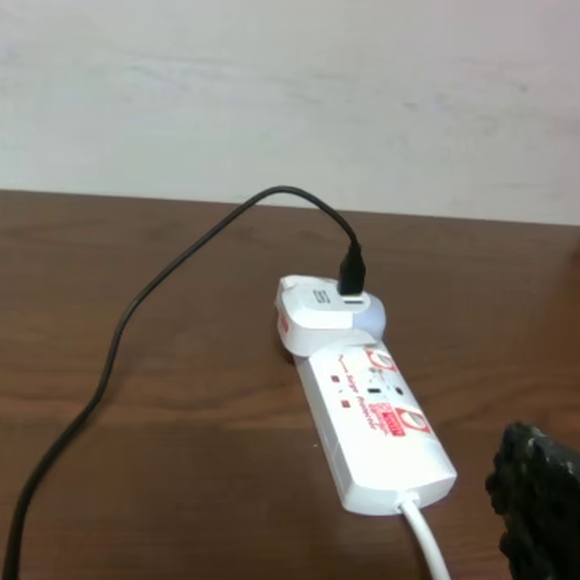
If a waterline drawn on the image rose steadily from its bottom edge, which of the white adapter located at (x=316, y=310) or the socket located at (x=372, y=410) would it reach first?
the socket
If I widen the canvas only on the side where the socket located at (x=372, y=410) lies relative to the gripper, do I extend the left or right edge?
right
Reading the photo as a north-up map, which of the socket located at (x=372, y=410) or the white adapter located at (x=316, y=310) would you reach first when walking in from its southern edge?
the socket
